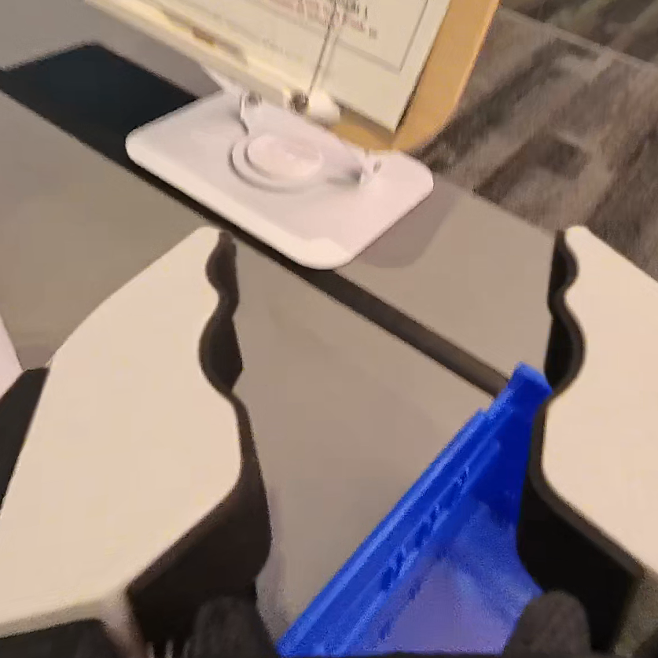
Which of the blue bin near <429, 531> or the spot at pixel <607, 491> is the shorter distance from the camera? The spot at pixel <607, 491>.
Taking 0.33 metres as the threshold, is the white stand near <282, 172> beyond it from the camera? Yes.
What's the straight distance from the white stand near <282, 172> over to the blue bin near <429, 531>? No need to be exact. Approximately 0.33 metres.
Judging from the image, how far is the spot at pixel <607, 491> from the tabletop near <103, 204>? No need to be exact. Approximately 0.47 metres.
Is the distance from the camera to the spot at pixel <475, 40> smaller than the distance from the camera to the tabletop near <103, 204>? Yes.
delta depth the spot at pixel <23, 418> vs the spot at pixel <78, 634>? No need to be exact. Approximately 0.02 metres.
